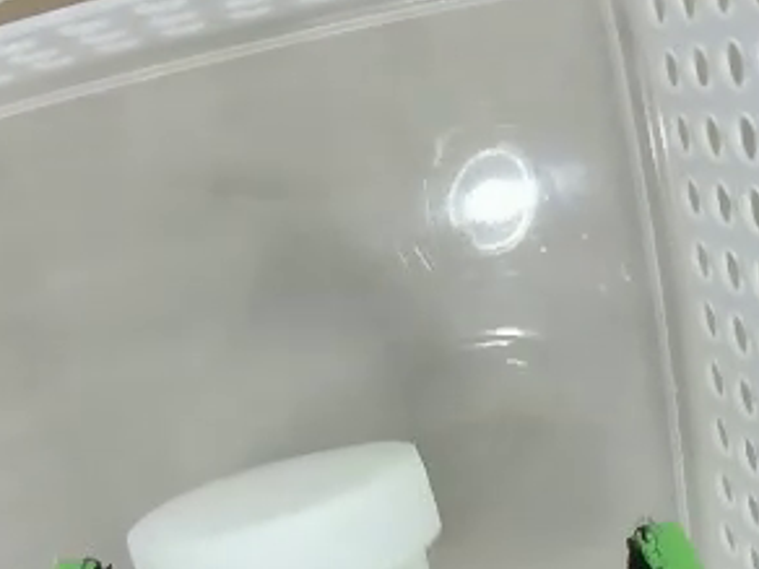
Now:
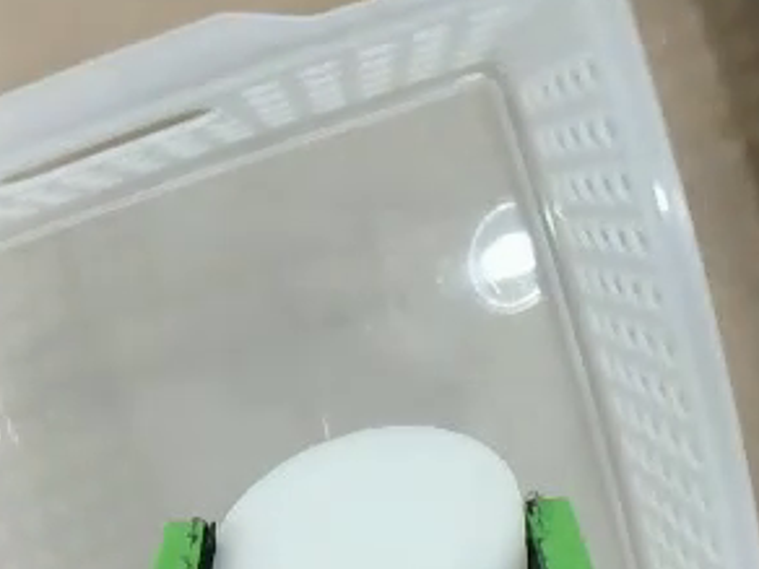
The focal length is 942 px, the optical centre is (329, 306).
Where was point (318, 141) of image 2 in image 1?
[355, 32]
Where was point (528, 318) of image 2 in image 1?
[613, 299]
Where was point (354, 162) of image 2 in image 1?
[403, 66]
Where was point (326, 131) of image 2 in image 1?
[368, 19]
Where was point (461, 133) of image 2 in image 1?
[551, 44]
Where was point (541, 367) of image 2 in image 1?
[619, 366]
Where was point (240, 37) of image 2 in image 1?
out of view
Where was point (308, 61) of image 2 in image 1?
out of view
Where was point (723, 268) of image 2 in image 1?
out of view
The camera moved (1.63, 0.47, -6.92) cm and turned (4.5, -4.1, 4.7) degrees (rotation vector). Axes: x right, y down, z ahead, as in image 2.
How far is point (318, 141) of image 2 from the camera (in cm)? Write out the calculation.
Same point in image 1: (355, 32)
Lens distortion: too large to triangulate
Depth by eye: about 24.0 cm
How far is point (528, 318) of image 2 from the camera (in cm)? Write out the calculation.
Same point in image 1: (613, 299)
Lens distortion: too large to triangulate
Depth by eye: about 24.6 cm
